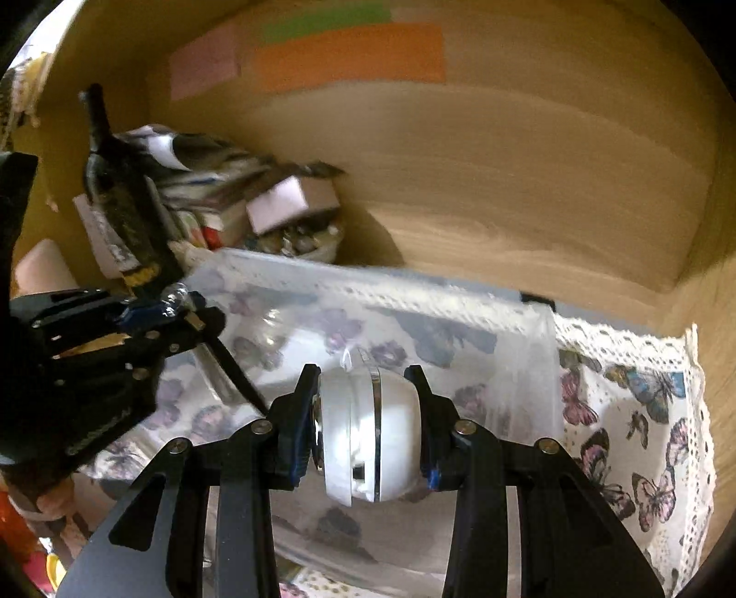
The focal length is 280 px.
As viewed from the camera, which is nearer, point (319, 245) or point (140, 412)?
point (140, 412)

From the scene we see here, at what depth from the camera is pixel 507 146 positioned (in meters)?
0.20

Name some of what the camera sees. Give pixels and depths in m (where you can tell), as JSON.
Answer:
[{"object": "butterfly-printed cloth", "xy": [644, 437]}, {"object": "bin", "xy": [529, 368], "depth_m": 0.196}, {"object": "dark bottle", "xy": [124, 202]}]

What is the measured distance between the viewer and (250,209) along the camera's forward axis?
269 mm

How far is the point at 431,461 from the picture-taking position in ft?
0.23

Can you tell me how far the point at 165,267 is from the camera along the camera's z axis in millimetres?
267

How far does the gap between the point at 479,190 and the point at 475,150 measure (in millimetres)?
40

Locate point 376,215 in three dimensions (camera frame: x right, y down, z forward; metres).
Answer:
(0.017, -0.101, 0.307)

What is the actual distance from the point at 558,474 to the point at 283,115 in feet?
1.19

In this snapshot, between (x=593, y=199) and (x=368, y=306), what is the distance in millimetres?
250

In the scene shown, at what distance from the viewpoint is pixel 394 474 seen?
7.5cm

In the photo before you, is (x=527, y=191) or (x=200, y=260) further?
(x=200, y=260)

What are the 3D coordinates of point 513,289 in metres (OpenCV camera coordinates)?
(0.175, -0.018, 0.293)

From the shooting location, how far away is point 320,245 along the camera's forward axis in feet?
0.90

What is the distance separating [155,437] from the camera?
0.535 feet

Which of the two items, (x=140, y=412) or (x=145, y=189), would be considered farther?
(x=145, y=189)

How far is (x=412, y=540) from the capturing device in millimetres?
118

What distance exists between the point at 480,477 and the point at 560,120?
27.2 cm
